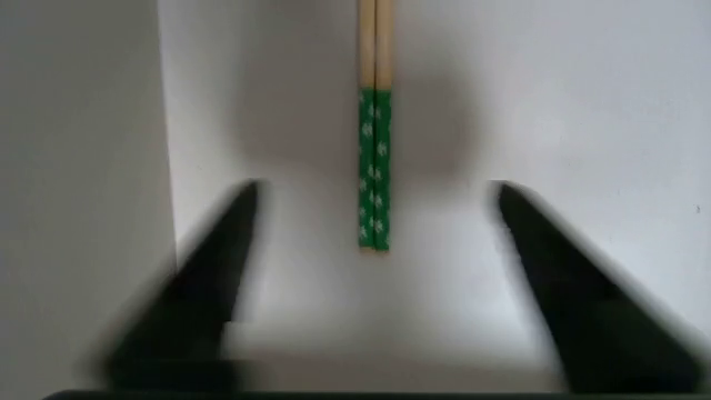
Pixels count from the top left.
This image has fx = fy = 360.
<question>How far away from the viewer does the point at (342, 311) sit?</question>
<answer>19.1 centimetres, roughly.</answer>
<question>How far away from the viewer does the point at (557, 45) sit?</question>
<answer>15.2 centimetres, roughly.</answer>
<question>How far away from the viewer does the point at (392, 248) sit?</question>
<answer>18.1 centimetres, roughly.</answer>
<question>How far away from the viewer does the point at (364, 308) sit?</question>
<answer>19.1 centimetres, roughly.</answer>
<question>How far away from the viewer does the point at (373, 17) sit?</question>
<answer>15.2 centimetres, roughly.</answer>
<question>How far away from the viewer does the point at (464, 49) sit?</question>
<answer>15.6 centimetres, roughly.</answer>
